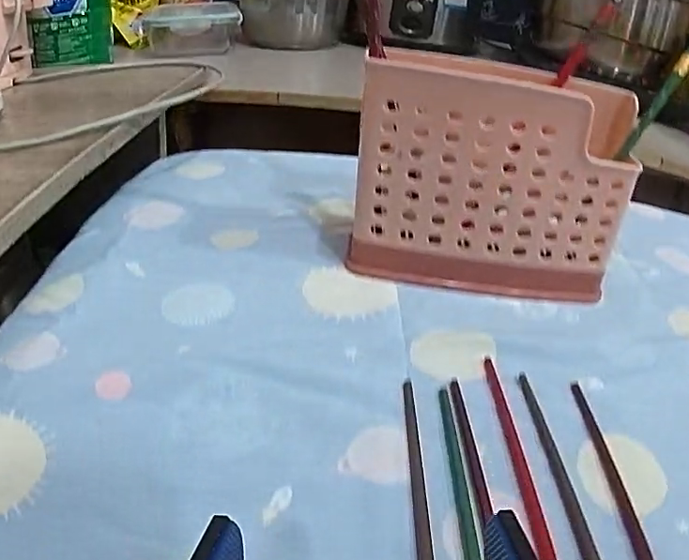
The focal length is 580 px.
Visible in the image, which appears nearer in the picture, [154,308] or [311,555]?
[311,555]

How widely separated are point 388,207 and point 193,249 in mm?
142

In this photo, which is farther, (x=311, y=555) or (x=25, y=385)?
(x=25, y=385)

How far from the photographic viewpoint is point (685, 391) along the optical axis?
312 mm

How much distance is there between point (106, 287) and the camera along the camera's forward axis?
0.359 metres

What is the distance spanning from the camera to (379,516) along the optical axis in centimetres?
23.1

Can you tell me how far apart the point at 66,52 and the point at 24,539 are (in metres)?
0.660

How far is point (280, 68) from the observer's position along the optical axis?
76.3cm

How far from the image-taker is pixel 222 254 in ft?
1.311

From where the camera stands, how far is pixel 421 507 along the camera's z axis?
0.234 metres

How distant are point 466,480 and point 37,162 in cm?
36.5

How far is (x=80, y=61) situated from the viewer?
0.679 metres

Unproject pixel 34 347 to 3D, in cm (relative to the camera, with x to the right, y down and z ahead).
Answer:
(-18.3, 3.4, 30.5)

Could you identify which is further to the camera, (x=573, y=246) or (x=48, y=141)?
(x=48, y=141)

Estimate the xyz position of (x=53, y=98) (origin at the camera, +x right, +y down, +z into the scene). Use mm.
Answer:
(-305, -203, 537)

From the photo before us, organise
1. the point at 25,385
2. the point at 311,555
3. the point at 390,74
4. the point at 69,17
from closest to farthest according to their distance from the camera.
the point at 311,555 → the point at 25,385 → the point at 390,74 → the point at 69,17

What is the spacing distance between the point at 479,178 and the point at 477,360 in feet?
0.367

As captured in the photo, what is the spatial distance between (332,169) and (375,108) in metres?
0.215

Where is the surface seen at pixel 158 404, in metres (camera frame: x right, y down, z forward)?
(-0.095, 0.061, 0.276)

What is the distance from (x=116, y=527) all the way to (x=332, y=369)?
14.2 cm

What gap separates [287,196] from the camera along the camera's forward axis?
0.488 metres

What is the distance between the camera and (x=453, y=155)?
13.44 inches

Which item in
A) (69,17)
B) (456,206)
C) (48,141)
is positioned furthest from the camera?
(69,17)
